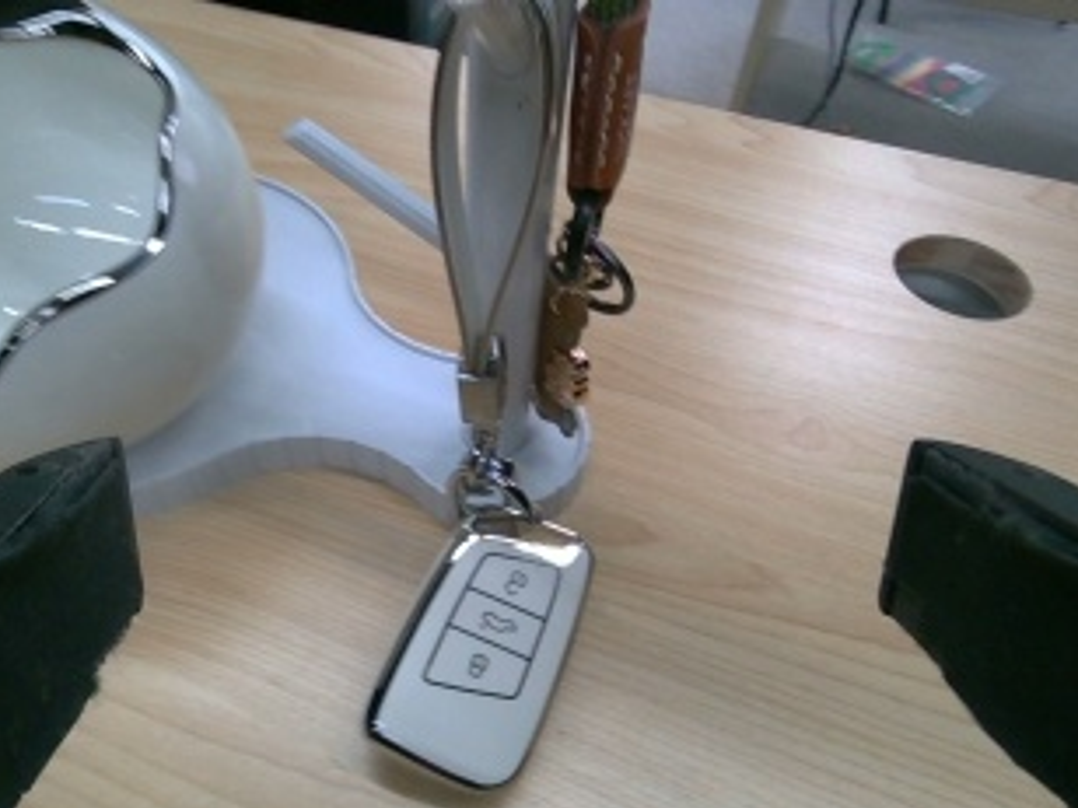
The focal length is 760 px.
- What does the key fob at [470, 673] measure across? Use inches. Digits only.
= 1.5
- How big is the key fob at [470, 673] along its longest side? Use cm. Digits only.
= 6.5
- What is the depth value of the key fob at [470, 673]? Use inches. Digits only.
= 7.0
